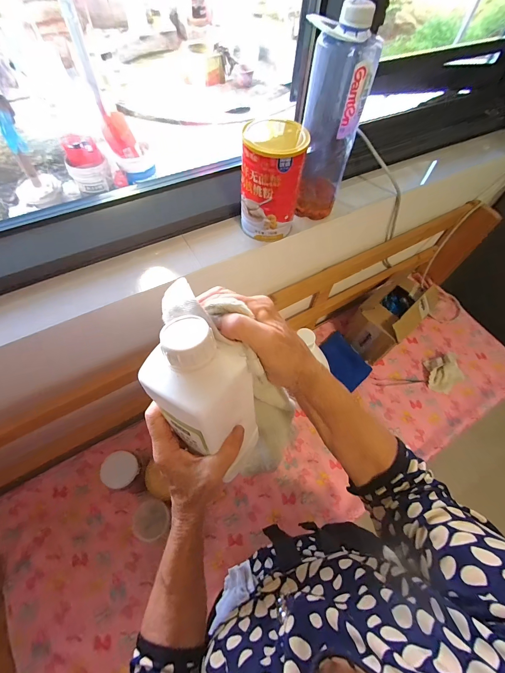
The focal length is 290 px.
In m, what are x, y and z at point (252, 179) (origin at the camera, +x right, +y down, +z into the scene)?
(0.000, -0.245, 0.457)

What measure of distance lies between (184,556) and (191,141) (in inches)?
102.62

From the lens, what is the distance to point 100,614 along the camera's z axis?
0.625 m

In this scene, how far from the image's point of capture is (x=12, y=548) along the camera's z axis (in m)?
0.658

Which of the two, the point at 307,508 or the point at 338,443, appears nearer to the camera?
the point at 338,443

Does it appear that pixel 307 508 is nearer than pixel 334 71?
No

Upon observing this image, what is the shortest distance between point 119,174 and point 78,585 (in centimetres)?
251.3

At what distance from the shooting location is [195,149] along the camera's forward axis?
2.242m

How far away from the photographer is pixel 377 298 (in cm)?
82.2

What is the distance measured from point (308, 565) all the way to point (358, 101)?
1.973 feet

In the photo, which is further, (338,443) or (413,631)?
(338,443)

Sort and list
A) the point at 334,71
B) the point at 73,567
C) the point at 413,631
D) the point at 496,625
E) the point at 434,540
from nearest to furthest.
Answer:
1. the point at 496,625
2. the point at 413,631
3. the point at 434,540
4. the point at 334,71
5. the point at 73,567

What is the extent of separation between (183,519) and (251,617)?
0.381 feet

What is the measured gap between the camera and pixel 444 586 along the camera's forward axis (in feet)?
0.720

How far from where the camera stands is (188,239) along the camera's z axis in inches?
27.26

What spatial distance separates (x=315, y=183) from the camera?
545 mm

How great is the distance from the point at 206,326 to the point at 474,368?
1052 millimetres

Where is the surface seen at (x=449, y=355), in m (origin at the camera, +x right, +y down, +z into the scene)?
(0.616, 0.058, 0.914)

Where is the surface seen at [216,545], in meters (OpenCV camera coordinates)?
(-0.086, 0.497, 0.695)

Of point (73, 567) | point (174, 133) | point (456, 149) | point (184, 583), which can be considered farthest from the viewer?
point (174, 133)

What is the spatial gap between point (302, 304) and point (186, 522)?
65.7cm

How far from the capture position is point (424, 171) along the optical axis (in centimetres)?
98.8

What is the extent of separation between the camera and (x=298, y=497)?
74.3 cm
